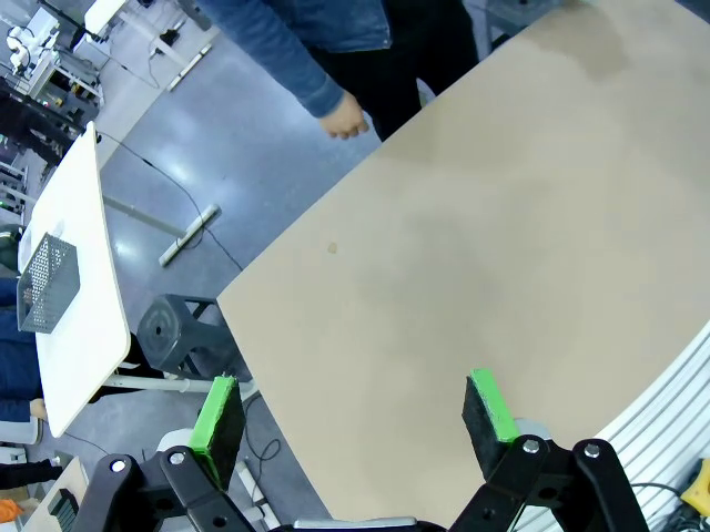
[request] How much farther from the camera is the surface at (101, 247) than the surface at (569, 278)?
[reply] roughly 21.0 inches
[request] Please report the distance between the lens and the surface at (206, 53).
[reply] roughly 107.7 inches
[request] I'm checking: the surface at (695, 299) further than 31 inches from the camera?
[reply] no
[request] How far does the surface at (311, 426) lie from the point of view of this shot?
[reply] roughly 24.8 inches
[request] hey which is further back, the surface at (199, 193) or the surface at (343, 389)
[reply] the surface at (199, 193)
